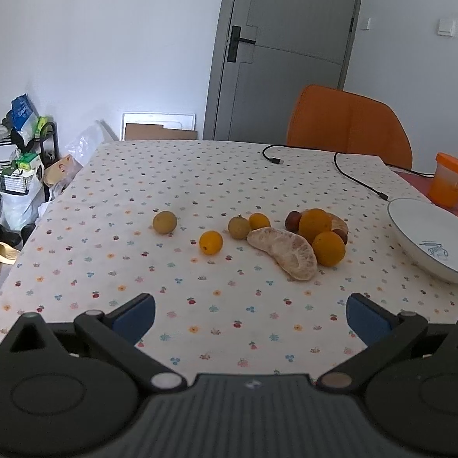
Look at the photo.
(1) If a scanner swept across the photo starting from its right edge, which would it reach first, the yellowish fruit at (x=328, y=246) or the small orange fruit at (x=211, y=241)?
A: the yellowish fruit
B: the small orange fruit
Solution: A
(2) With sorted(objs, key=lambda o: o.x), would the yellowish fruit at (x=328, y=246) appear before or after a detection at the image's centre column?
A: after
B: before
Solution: A
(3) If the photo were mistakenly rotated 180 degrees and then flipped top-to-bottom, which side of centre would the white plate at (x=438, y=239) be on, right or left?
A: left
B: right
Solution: A
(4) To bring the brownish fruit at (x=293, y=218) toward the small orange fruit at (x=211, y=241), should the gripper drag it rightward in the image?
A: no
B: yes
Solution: A
